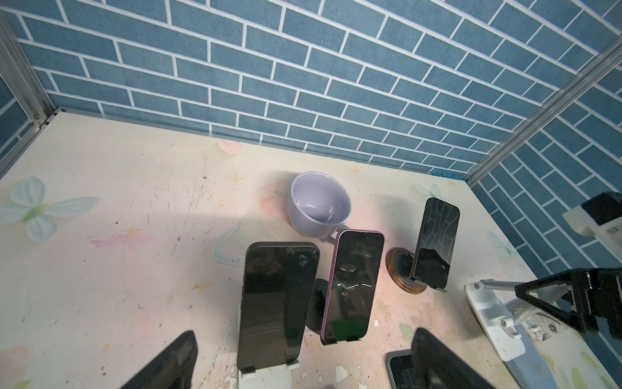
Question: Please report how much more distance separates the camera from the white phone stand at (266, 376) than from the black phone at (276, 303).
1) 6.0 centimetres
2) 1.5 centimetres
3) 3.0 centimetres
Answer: 1)

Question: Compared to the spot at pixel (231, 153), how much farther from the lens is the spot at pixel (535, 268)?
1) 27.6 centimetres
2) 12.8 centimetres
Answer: 2)

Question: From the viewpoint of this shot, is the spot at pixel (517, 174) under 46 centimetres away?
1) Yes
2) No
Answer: 2)

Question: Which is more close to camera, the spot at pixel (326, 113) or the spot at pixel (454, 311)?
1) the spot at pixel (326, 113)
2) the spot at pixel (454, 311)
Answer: 2)

